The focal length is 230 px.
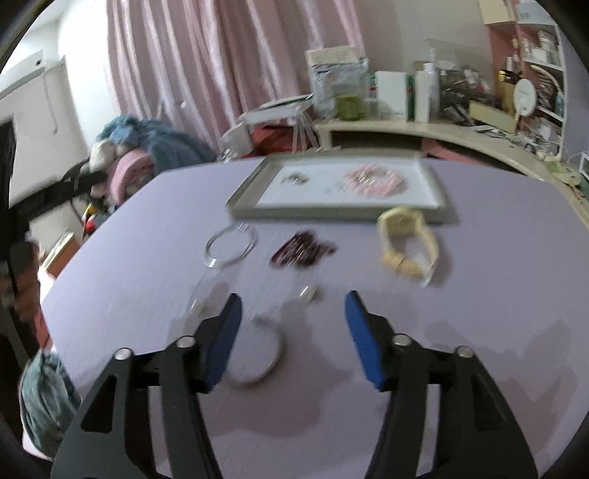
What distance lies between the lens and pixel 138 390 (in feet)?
0.17

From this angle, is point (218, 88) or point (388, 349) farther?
point (218, 88)

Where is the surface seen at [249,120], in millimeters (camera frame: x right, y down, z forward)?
(-154, -410, 698)

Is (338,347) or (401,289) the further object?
(401,289)

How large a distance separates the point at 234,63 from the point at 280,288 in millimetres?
1121

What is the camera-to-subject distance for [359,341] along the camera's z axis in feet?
0.29

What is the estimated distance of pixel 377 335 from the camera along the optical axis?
0.08m

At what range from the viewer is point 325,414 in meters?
0.12

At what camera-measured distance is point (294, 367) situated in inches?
6.21

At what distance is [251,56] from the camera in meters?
0.83

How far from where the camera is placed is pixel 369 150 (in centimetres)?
37.8

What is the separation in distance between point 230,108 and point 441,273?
45.65 inches

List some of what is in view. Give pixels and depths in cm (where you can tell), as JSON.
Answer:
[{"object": "thin silver hoop", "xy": [230, 245]}, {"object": "grey-rimmed white tray", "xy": [243, 195], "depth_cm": 34.8}, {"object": "cream watch", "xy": [405, 243], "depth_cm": 23.2}]

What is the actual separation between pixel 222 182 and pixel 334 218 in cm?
28.3

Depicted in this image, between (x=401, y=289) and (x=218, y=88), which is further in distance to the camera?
(x=218, y=88)

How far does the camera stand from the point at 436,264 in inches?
7.94

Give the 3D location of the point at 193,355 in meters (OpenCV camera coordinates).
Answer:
(-0.036, 0.042, 0.069)

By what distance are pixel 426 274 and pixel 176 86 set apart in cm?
145.4
